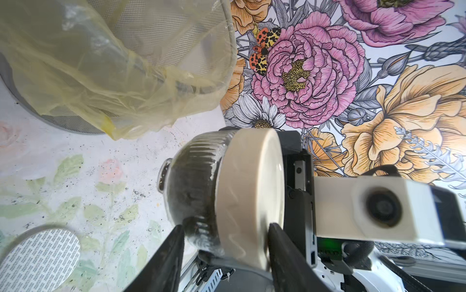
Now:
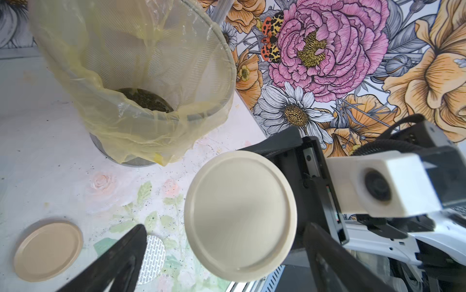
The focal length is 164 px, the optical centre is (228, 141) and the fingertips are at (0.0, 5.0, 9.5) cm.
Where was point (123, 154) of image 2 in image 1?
[51, 101]
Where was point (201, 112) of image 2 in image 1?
[193, 85]
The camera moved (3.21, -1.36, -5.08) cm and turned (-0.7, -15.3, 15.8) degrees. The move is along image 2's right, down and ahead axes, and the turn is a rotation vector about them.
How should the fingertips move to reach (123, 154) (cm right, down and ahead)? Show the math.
In image 1: (51, 101)
Lens distortion: small, but non-square pixels can throw off triangulation
Depth ≈ 22.7 cm
Right of the camera = (x - centre x) * depth / focal length = (123 - 228) * 22.7 / 164 = -14.5 cm
Down from the camera = (y - centre y) * depth / focal length = (154 - 141) * 22.7 / 164 = 1.8 cm
Offset = (right, down, depth) - fingertips = (-14.5, 1.8, 22.7) - (0.0, 5.0, 9.5) = (-14.5, -3.2, 13.2) cm
If I closed now, would that point be between the fingertips? no
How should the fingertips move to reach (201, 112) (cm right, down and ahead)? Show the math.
In image 1: (193, 85)
Lens distortion: small
With the camera's turn undone = (193, 85) rotated by (0.7, 15.3, -15.8) degrees = (223, 90)
Shift in x = 223 - 201 = 22 px
Pixels from centre = 223 - 228 = -5 px
Depth = (focal length * move right - pixels from centre * move ahead) / shift = (164 * 3.21 - (-5) * (-5.08)) / 22 = (526.44 - 25.4) / 22 = 501.04 / 22 = 22.8 cm
Right of the camera ≈ -3.7 cm
Down from the camera ≈ -3.7 cm
Offset = (right, down, depth) - fingertips = (-3.7, -3.7, 22.8) - (0.0, 5.0, 9.5) = (-3.7, -8.7, 13.3) cm
If I closed now, would that point be between the fingertips? no
